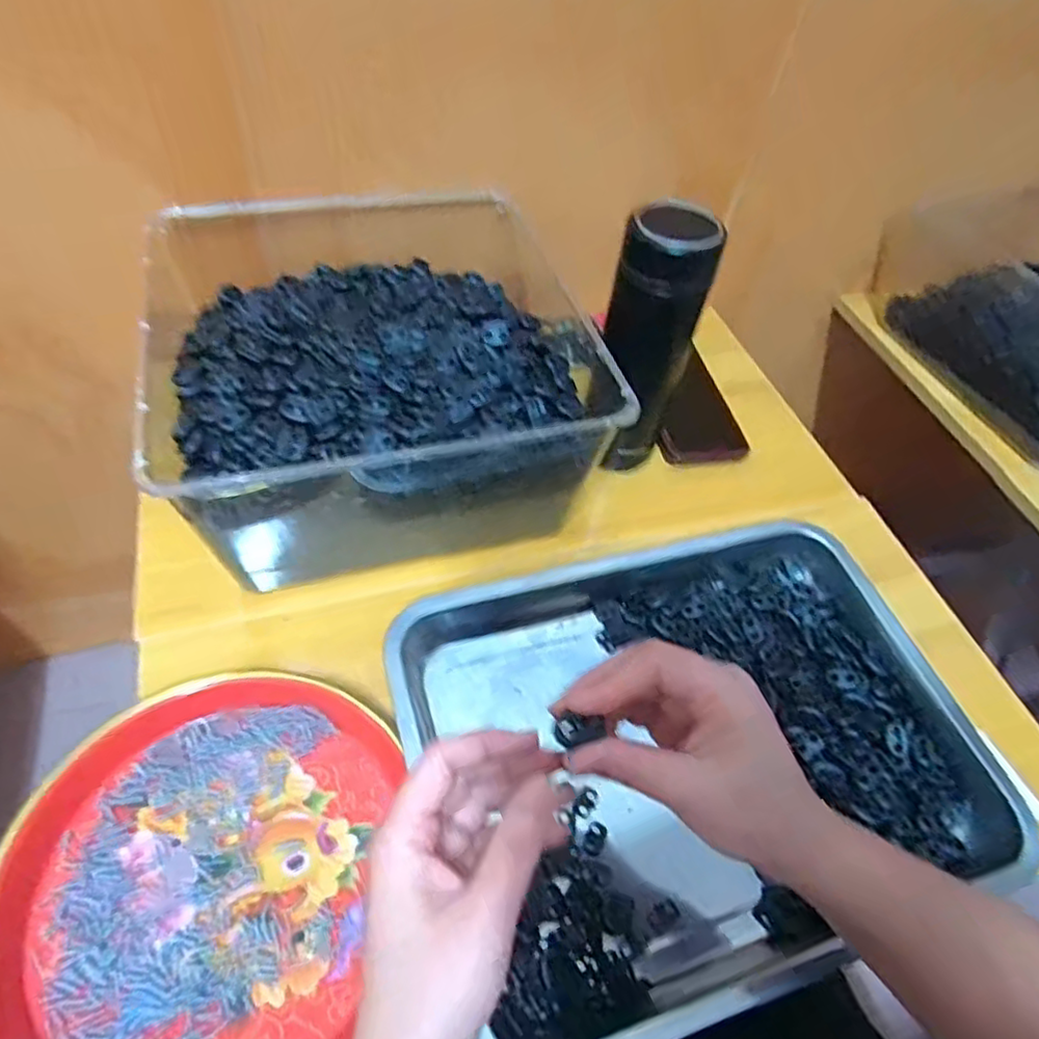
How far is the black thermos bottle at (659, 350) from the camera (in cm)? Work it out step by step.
Endpoints: (683, 201), (606, 469)
Actual span ~ 21.9 cm
Span in the image = sqrt((683 - 606)**2 + (469 - 201)**2) = 279 px
Focal length ~ 670 px
Depth = focal length * actual span / span in the image = 670 * 21.9 / 279 = 52.6 cm
